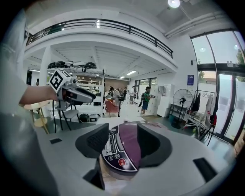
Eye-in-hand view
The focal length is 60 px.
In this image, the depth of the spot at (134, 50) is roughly 1.49 m.
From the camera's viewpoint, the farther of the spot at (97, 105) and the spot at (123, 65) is the spot at (123, 65).
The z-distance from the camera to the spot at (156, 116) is 2.76 m.
